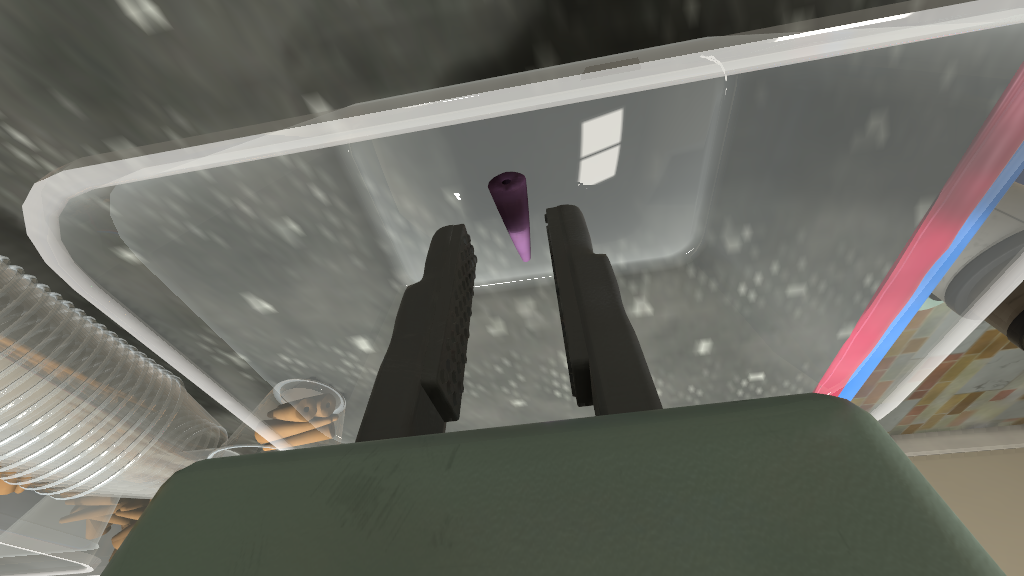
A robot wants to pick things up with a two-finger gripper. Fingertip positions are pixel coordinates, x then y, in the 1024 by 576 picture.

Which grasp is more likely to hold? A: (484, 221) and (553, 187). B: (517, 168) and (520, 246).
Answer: A

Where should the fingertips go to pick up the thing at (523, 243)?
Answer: [[480, 228], [563, 200]]

